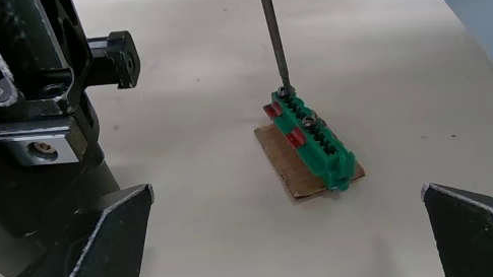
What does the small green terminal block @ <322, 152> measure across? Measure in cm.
Something like 1.4 centimeters.
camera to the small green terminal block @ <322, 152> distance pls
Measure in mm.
I'd estimate 133 millimeters.
